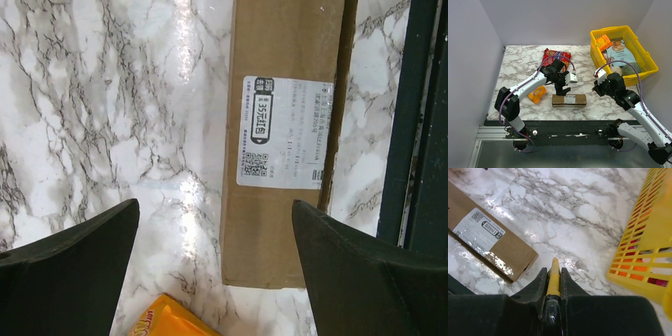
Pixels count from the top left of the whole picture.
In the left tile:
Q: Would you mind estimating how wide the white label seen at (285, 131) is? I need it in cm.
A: Just about 6.3 cm.
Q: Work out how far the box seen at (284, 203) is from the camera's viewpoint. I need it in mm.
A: Roughly 200 mm from the viewpoint.
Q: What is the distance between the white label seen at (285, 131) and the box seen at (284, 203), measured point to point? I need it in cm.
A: It's about 5.2 cm.
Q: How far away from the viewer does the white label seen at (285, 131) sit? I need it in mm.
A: I'd say 192 mm.
